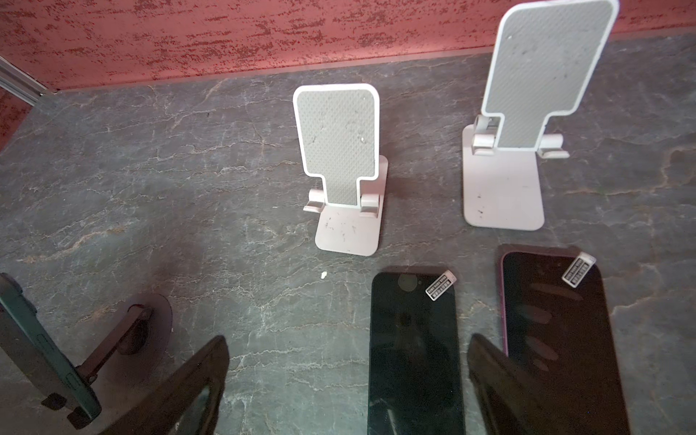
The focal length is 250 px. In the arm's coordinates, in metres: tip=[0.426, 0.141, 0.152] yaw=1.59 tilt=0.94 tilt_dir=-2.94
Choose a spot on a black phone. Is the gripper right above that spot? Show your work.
Black phone: pixel (410, 358)
Spot straight below the gripper: (377, 342)
Error right in the image: about 0.027 m
Error up in the image: about -0.011 m
Image right, in the arm's axes = (cos(yaw), sin(yaw)) = (cos(1.59), sin(1.59)) = (-0.019, 1.000)
Image up, in the arm's axes = (-sin(yaw), cos(yaw)) = (-1.000, -0.019)
Move = error right * image right + error up * image up = 0.027 * (-0.019, 1.000) + (-0.011) * (-1.000, -0.019) = (0.010, 0.027) m
Goal = tip + move = (0.426, 0.141) + (0.010, 0.027) = (0.436, 0.168) m
Distance to move = sqrt(0.010^2 + 0.027^2) = 0.029 m
Lined up (within 0.02 m)? 0.029 >= 0.02, so no
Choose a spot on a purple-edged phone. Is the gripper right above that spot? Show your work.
Purple-edged phone: pixel (557, 339)
Spot straight below the gripper: (377, 342)
Error right in the image: about 0.137 m
Error up in the image: about 0.001 m
Image right, in the arm's axes = (cos(yaw), sin(yaw)) = (cos(1.59), sin(1.59)) = (-0.019, 1.000)
Image up, in the arm's axes = (-sin(yaw), cos(yaw)) = (-1.000, -0.019)
Move = error right * image right + error up * image up = 0.137 * (-0.019, 1.000) + 0.001 * (-1.000, -0.019) = (-0.004, 0.137) m
Goal = tip + move = (0.426, 0.141) + (-0.004, 0.137) = (0.422, 0.278) m
Distance to move = sqrt((-0.004)^2 + 0.137^2) = 0.137 m
Lined up (within 0.02 m)? 0.137 >= 0.02, so no
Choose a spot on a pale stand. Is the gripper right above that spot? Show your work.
Pale stand: pixel (339, 150)
Spot straight below the gripper: (377, 342)
Error right in the image: about -0.012 m
Error up in the image: about 0.131 m
Image right, in the arm's axes = (cos(yaw), sin(yaw)) = (cos(1.59), sin(1.59)) = (-0.019, 1.000)
Image up, in the arm's axes = (-sin(yaw), cos(yaw)) = (-1.000, -0.019)
Move = error right * image right + error up * image up = -0.012 * (-0.019, 1.000) + 0.131 * (-1.000, -0.019) = (-0.131, -0.014) m
Goal = tip + move = (0.426, 0.141) + (-0.131, -0.014) = (0.295, 0.127) m
Distance to move = sqrt((-0.131)^2 + (-0.014)^2) = 0.132 m
Lined up (within 0.02 m)? 0.132 >= 0.02, so no
